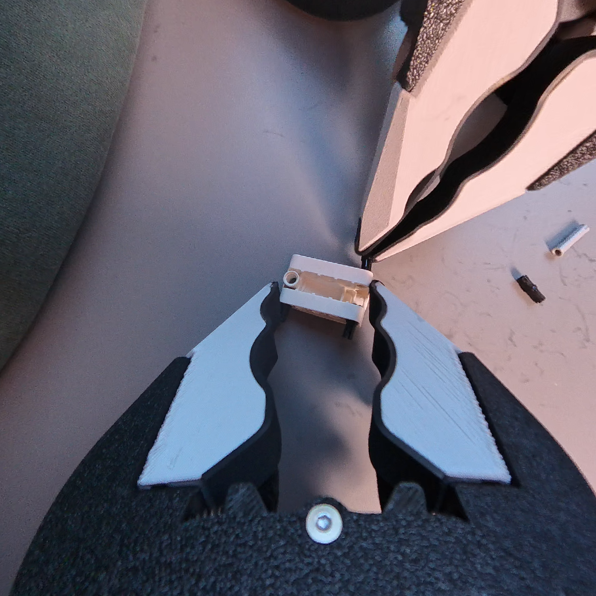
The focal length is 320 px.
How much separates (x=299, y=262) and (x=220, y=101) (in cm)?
10.0

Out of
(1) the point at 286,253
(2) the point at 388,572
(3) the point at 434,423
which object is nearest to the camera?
(2) the point at 388,572

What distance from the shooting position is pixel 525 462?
59 mm

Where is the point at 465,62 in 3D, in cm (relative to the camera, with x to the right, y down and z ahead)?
(4.8, -6.7, 9.2)

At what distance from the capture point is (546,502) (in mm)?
52

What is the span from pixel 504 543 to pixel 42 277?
180 mm

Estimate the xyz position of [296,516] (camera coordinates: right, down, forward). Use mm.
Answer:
(0, 36, 51)

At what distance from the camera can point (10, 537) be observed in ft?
0.44

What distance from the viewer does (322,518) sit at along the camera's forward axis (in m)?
0.05

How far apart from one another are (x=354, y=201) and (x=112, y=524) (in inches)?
6.16

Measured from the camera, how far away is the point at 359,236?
0.14 meters

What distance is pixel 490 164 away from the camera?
109mm

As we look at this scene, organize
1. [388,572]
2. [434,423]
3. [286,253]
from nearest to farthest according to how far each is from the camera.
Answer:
[388,572] → [434,423] → [286,253]

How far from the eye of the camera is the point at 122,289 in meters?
0.16

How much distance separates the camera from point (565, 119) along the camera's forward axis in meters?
0.10

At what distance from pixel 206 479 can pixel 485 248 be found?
0.17 meters

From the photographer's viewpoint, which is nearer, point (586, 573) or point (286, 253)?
point (586, 573)

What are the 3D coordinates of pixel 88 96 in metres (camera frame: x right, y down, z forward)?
(-0.088, -0.086, 0.153)

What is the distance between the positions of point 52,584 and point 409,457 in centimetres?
6.3

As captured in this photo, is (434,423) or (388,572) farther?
(434,423)

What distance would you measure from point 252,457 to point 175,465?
15 millimetres

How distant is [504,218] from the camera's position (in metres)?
0.17
